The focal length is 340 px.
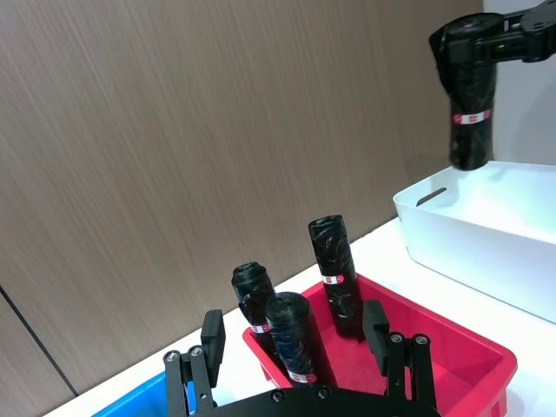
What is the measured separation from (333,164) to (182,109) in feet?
0.954

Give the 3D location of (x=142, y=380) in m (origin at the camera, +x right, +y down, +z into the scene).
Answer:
(-0.205, 0.266, 0.508)

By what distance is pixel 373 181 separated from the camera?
69.8 centimetres

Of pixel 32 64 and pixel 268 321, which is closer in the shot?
pixel 268 321

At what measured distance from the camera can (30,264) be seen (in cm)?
45.8

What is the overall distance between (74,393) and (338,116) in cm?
62.4

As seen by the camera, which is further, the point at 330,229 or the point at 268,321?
the point at 330,229

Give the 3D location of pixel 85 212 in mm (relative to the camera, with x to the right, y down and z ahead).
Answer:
(-272, 12, 477)

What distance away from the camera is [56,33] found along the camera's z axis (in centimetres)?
42.7

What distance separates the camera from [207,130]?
533 millimetres

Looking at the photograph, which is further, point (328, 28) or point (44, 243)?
point (328, 28)

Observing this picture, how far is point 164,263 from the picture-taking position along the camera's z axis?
0.539 metres

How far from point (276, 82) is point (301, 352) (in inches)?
16.88

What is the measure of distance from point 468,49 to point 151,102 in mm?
404

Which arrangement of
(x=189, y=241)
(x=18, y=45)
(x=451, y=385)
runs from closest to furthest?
(x=451, y=385) < (x=18, y=45) < (x=189, y=241)

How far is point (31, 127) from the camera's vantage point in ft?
1.422

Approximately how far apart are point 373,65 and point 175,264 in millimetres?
510

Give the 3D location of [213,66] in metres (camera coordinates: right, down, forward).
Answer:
(-0.101, -0.209, 0.519)

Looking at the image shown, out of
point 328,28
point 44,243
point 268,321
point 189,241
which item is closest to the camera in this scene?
point 268,321

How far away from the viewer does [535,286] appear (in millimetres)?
386

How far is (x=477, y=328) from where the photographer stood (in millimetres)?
419

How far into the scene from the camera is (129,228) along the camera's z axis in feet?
1.662

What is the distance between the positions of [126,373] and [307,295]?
12.56 inches
